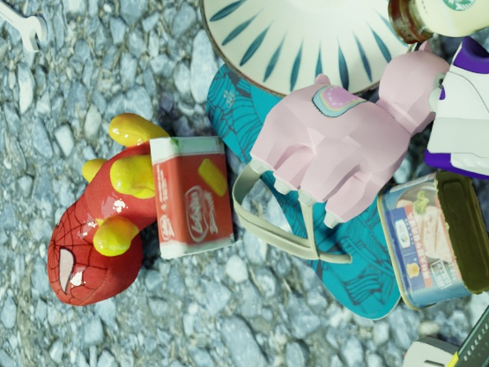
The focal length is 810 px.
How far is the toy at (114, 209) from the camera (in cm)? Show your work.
Edge pixels: (140, 115), (77, 305)
True span across the line of sight ≈ 21.0 cm
Apparent span = √((140 - 77)² + (305 - 115)²) = 200 px
Distance = focal length × true span / apparent span = 810 × 21.0 / 200 = 85.0 cm
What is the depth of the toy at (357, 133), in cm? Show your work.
Edge pixels: (427, 44), (307, 202)
True span across the line of sight ≈ 15.4 cm
Apparent span = √((427 - 307)² + (202 - 44)²) = 198 px
Distance = focal length × true span / apparent span = 810 × 15.4 / 198 = 63.0 cm
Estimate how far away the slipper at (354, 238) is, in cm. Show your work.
Edge pixels: (223, 65), (394, 307)
True span across the line of sight ≈ 26.2 cm
Apparent span = √((394 - 223)² + (307 - 65)²) = 296 px
Distance = focal length × true span / apparent span = 810 × 26.2 / 296 = 71.7 cm
